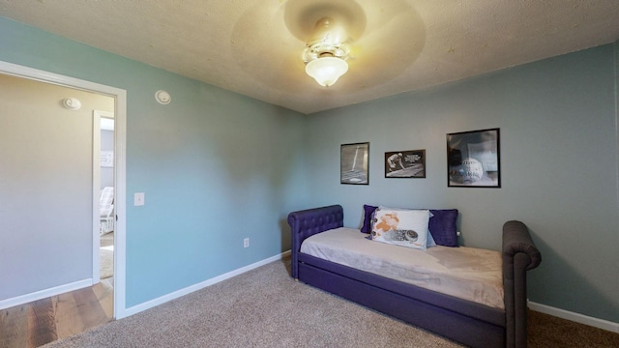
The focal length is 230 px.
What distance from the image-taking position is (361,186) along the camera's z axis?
133 inches

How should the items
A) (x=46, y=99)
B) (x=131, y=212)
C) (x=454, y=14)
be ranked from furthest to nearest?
(x=46, y=99), (x=131, y=212), (x=454, y=14)

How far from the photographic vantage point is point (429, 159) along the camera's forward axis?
109 inches

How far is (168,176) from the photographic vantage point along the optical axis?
7.88 feet

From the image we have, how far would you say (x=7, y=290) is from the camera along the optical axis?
2.28 metres

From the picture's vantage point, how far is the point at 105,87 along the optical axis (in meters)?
2.01

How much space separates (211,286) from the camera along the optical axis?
2.71 meters

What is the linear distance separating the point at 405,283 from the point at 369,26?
2075mm

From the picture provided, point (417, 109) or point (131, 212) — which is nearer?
point (131, 212)

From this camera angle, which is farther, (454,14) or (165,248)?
(165,248)

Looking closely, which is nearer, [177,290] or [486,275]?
[486,275]

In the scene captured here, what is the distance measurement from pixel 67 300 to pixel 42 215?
95cm

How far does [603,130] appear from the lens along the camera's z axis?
1.93 metres

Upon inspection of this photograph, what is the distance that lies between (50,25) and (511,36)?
134 inches

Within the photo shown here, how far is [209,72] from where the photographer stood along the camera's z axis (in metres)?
2.43

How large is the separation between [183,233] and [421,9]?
2878mm

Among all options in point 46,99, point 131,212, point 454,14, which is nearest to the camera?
point 454,14

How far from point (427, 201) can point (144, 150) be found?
3101mm

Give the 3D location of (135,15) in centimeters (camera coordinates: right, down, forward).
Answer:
(-116, -105, 155)

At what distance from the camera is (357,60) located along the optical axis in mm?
2135

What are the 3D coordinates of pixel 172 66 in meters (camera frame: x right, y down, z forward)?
(-1.34, -1.06, 2.29)

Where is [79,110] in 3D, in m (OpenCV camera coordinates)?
(-2.69, -0.74, 2.73)

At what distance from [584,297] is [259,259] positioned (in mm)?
3341
